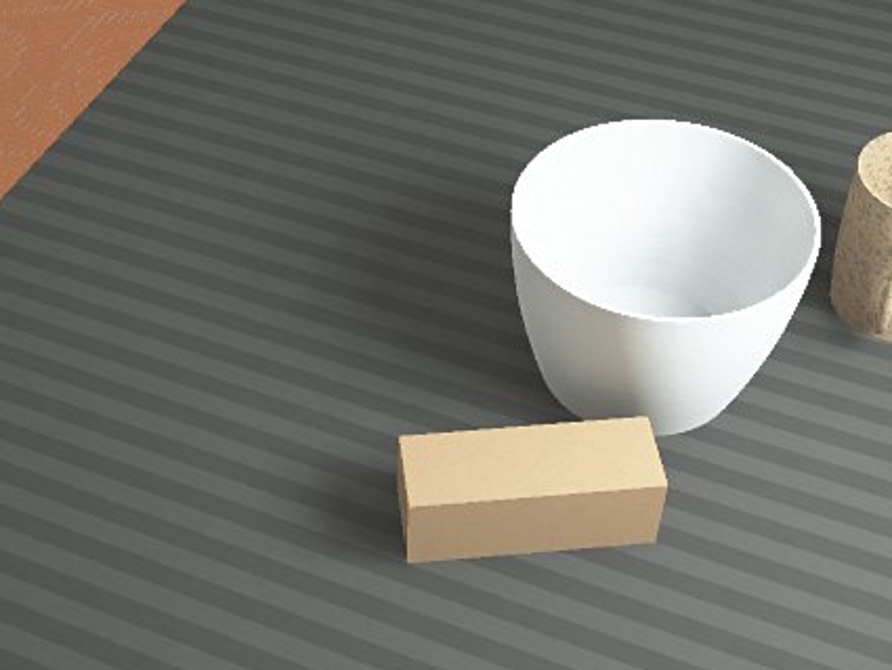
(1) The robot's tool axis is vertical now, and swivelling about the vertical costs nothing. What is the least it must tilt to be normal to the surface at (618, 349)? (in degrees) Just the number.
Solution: 84
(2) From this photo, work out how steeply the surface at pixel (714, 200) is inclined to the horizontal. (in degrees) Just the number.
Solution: 81
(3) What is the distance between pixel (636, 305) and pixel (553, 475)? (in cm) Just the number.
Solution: 21.9
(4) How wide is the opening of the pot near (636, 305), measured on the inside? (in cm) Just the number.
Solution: 18.6
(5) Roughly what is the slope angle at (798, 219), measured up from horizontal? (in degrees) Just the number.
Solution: 86
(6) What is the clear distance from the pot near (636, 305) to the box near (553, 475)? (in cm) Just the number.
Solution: 1.6
